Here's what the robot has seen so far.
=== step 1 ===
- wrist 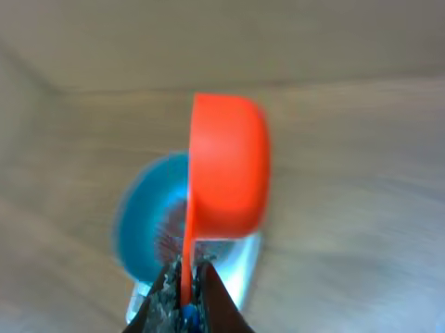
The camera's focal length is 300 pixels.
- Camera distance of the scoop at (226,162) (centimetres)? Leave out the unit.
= 9.6
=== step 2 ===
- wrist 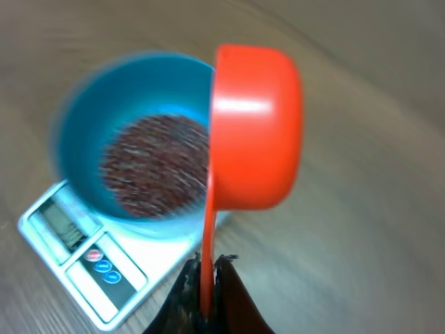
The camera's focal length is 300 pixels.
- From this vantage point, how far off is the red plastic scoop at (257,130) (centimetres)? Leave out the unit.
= 9.2
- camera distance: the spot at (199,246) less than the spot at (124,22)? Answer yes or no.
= yes
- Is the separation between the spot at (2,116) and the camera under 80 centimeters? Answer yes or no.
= yes
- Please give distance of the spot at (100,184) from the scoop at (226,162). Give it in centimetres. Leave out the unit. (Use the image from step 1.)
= 58.4
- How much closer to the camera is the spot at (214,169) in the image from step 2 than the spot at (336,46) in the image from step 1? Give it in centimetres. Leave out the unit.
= 32.0
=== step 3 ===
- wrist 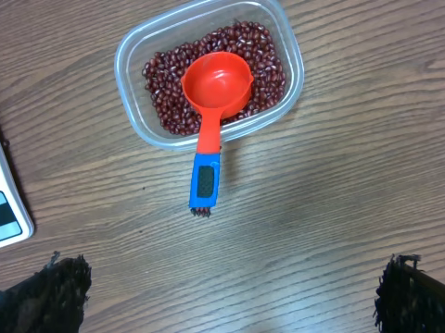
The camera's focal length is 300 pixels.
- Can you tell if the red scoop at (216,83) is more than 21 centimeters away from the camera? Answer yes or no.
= yes
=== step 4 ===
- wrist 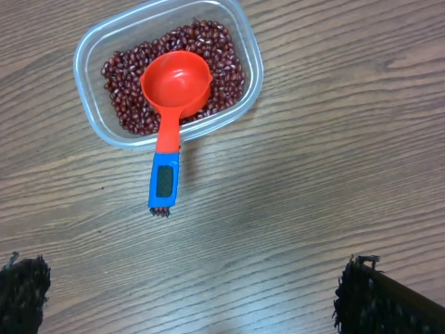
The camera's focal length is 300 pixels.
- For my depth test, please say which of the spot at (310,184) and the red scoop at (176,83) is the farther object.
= spot at (310,184)
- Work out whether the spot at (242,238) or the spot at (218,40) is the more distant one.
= spot at (242,238)
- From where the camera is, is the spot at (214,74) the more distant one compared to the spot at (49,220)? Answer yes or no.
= no
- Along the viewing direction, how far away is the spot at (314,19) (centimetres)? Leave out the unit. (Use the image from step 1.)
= 38.6
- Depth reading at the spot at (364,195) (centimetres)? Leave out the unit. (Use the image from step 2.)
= 33.7
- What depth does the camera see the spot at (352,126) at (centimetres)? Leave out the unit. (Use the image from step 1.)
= 41.9
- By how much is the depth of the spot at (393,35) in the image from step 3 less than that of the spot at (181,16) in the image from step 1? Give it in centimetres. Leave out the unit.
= 15.1
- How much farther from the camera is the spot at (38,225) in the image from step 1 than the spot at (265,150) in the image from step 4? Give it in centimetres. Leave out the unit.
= 31.8
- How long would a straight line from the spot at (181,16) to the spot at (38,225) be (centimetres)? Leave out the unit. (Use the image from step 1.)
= 54.7
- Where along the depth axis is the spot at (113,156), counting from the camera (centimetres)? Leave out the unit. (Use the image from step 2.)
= 30.3
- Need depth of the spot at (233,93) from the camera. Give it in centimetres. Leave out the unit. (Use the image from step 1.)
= 55.8
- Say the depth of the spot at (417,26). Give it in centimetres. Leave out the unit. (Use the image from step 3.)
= 30.1
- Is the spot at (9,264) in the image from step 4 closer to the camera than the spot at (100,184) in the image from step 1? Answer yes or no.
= yes
